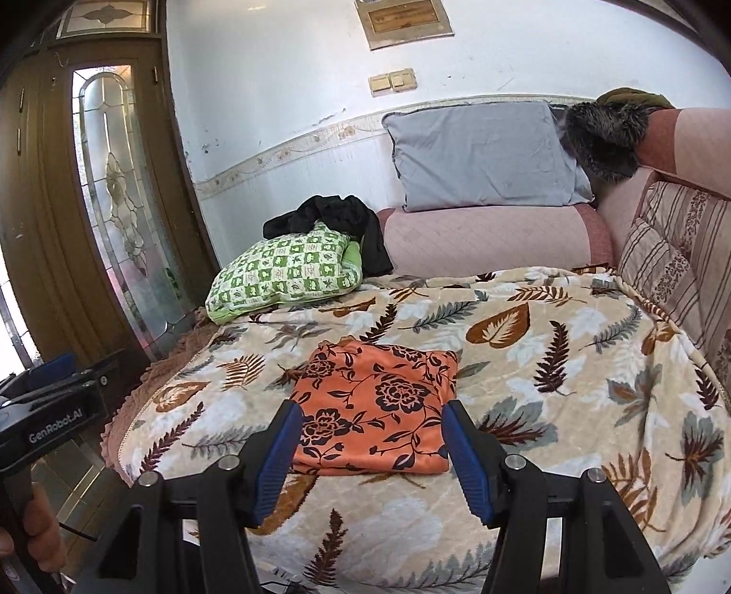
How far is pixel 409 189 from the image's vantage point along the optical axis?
3.011 feet

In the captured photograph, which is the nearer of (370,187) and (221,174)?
(370,187)

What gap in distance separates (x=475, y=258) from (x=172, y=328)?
4.172 feet

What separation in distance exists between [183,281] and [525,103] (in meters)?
1.583

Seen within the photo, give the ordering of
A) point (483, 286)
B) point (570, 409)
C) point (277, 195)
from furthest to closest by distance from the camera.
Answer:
point (277, 195) > point (483, 286) > point (570, 409)

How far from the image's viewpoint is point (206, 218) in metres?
1.329

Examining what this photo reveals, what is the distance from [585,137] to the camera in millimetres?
649

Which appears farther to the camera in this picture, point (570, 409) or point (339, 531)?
point (570, 409)

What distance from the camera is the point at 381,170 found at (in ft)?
3.463

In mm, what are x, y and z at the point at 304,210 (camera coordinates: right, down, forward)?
(-205, -295, 949)

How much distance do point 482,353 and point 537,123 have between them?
2.583ft

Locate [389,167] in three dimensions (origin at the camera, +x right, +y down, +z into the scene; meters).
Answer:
(0.090, -0.497, 1.039)

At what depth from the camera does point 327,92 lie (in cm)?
96.7

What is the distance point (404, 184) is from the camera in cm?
92.5

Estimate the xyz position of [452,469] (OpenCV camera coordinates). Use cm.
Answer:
(10.6, 20.8, 30.0)

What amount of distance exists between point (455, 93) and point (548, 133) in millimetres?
359

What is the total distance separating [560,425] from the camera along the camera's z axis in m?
0.314

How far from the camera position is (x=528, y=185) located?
2.534 feet

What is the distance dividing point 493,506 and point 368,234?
2.931ft

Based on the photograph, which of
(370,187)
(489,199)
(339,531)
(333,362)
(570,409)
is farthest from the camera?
(370,187)

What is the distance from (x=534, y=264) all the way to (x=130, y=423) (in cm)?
115.7

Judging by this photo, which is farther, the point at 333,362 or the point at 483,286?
the point at 483,286

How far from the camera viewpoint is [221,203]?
1.341 m
